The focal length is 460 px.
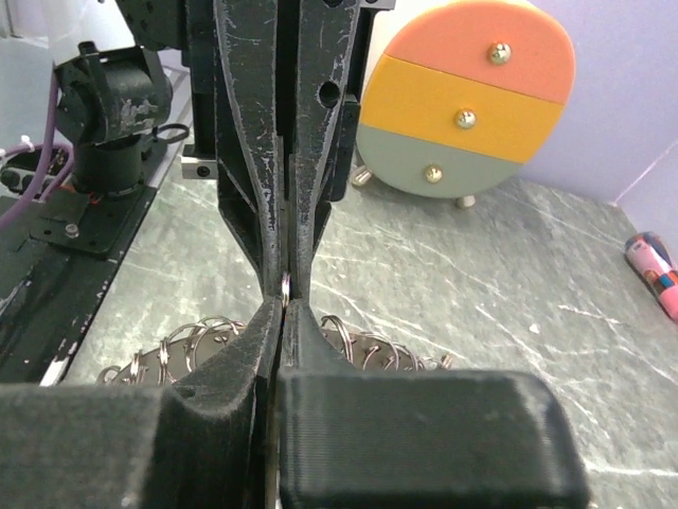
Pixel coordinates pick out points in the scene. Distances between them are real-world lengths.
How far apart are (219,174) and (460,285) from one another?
0.39 meters

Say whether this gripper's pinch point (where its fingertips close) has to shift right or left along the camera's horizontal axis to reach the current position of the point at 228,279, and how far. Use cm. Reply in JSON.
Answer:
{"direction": "left", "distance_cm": 8.9}

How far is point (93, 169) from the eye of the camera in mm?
414

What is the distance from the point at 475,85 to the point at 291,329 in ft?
1.53

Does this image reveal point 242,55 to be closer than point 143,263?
Yes

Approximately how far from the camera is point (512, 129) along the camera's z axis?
543mm

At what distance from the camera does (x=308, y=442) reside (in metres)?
0.03

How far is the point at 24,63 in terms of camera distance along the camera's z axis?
1.872 feet

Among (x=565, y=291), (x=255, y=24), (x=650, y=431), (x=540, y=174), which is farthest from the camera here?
(x=540, y=174)

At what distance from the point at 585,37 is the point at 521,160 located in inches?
8.83

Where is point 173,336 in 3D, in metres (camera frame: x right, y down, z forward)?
(-0.124, 0.061, 0.334)

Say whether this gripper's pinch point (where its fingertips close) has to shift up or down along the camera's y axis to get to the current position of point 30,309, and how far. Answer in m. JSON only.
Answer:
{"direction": "down", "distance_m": 0.025}

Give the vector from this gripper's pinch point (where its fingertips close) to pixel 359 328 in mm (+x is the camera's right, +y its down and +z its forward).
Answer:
(36, 52, 294)

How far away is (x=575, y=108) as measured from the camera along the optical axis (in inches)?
28.37

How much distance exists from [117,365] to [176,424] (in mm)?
347

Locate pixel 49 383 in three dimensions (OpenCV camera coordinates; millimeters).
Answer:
(-208, 92, 313)

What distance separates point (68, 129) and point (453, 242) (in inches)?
17.41

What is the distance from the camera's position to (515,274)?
1.909ft

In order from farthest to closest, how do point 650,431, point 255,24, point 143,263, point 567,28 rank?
point 567,28 → point 650,431 → point 143,263 → point 255,24

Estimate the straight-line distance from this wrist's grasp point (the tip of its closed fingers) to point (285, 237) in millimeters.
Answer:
25

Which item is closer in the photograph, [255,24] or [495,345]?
[255,24]

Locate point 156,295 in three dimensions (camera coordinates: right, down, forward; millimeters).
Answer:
(-161, 36, 394)

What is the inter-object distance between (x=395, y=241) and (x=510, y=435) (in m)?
0.53

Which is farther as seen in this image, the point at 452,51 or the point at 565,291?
the point at 565,291

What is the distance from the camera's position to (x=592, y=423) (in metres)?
0.45

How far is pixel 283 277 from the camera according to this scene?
0.15m

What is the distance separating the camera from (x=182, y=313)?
391 mm
